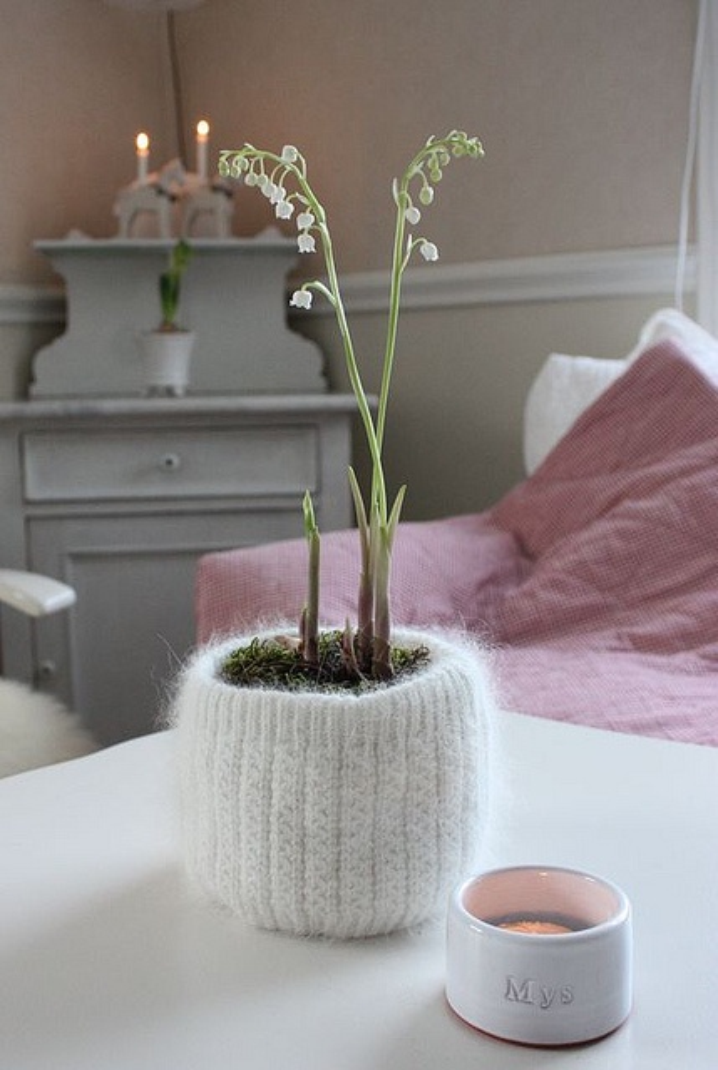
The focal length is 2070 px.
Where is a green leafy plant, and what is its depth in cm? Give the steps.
Position in the image: (375, 502)
Edge pixels: (290, 146), (360, 677)
Apparent size = √((360 - 290)² + (677 - 146)²) = 536 px
Real size ≈ 23.1 cm
Distance from the camera = focal length × real size / apparent size = 2070 × 23.1 / 536 = 89.2 cm
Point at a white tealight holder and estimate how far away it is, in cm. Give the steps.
Position in the image: (539, 955)
Edge pixels: (449, 928), (631, 982)
Apparent size = √((631 - 449)² + (982 - 928)²) = 190 px
Real size ≈ 7.3 cm
Distance from the camera = focal length × real size / apparent size = 2070 × 7.3 / 190 = 79.5 cm
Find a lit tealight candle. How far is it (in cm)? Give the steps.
Position in the image: (539, 925)
Edge pixels: (489, 923), (588, 927)
Apparent size = √((588 - 489)² + (927 - 923)²) = 99 px
Real size ≈ 4.0 cm
Distance from the camera = focal length × real size / apparent size = 2070 × 4.0 / 99 = 83.6 cm
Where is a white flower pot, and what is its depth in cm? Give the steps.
Position in the image: (335, 793)
Edge pixels: (184, 820), (489, 766)
Apparent size = √((489 - 184)² + (820 - 766)²) = 310 px
Real size ≈ 12.9 cm
Distance from the camera = focal length × real size / apparent size = 2070 × 12.9 / 310 = 86.1 cm
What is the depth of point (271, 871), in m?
0.858
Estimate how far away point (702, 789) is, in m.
1.035
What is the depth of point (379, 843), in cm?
85.3
